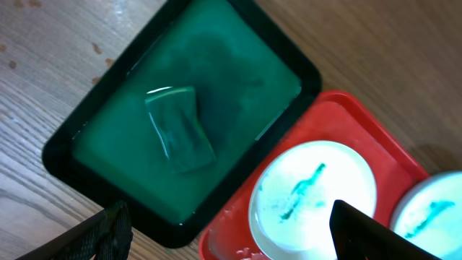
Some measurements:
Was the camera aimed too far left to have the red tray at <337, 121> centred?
yes
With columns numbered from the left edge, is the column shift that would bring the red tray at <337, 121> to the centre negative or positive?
negative
